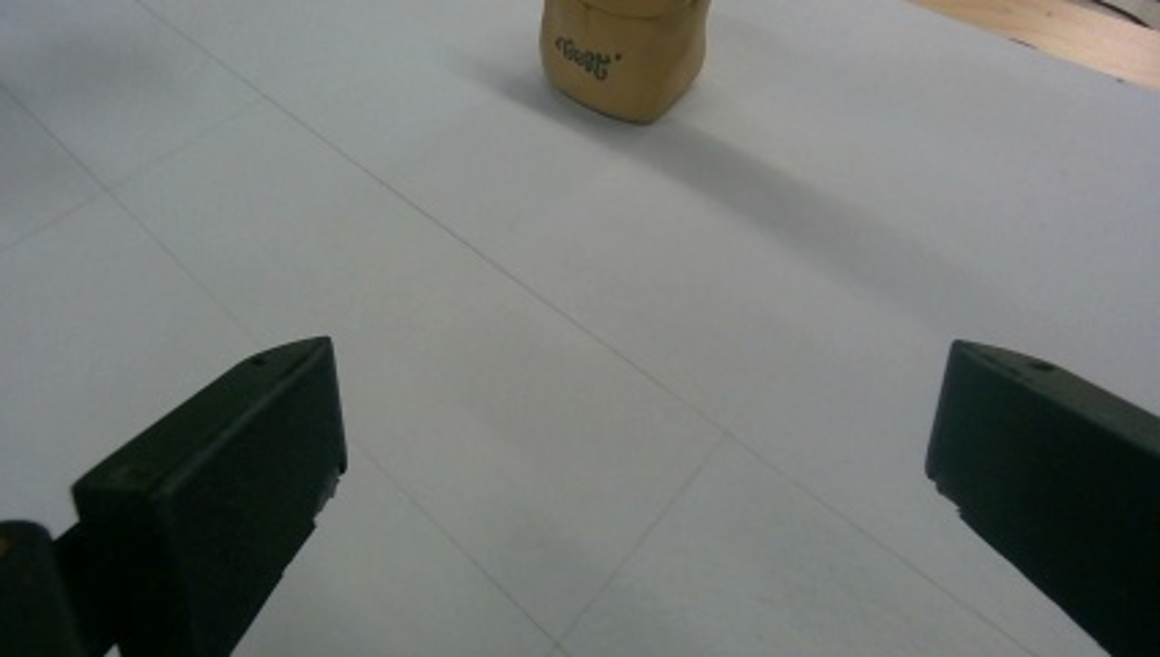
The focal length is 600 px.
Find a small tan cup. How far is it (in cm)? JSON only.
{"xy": [622, 47], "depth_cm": 26.8}
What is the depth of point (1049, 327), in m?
0.237
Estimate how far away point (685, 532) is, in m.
0.200
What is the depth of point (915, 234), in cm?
26.4
